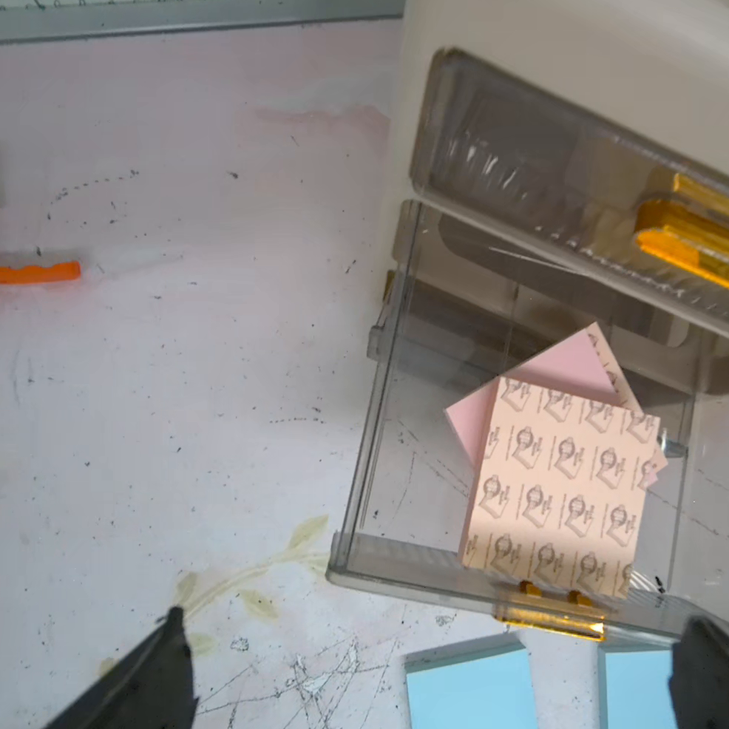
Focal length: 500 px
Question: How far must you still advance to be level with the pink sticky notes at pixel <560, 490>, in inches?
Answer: 4.4 inches.

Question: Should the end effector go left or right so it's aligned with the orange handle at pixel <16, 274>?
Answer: Left.

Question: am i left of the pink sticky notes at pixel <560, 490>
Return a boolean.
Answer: True

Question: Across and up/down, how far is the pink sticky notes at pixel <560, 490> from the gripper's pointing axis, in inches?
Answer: Right by 2.2 inches, down by 2.2 inches.

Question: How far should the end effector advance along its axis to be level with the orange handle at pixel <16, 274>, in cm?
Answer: 22.0 centimetres.

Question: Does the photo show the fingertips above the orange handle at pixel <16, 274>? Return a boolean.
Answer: False.

